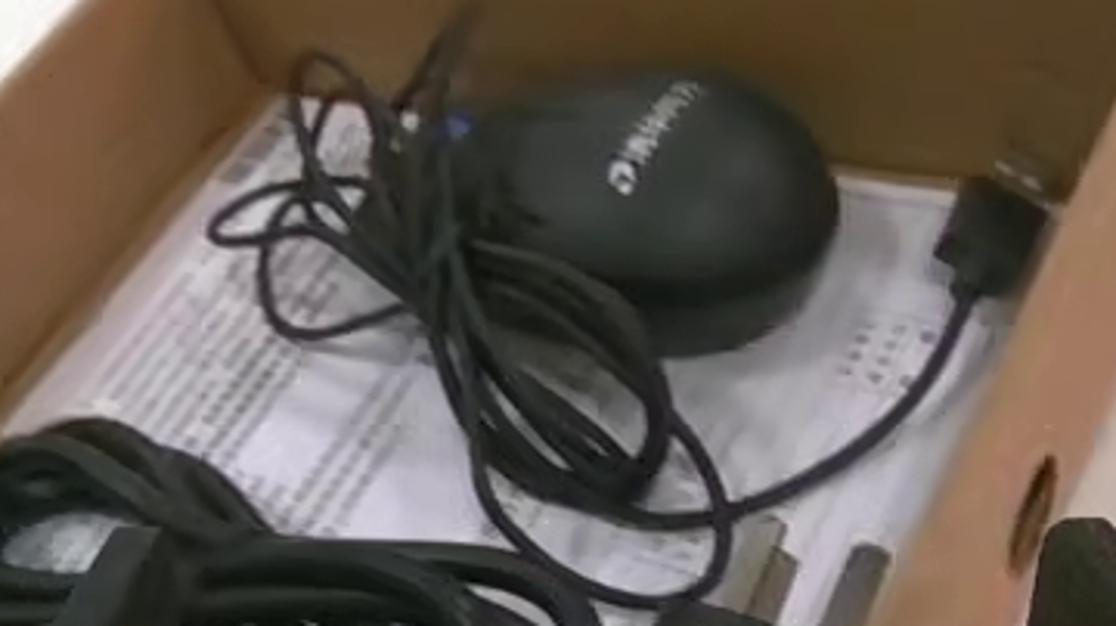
The distance from the camera to the mouse seen at column 664, row 178 is 23.9 centimetres.
The maximum extent of the mouse seen at column 664, row 178 is roughly 6.6 centimetres.
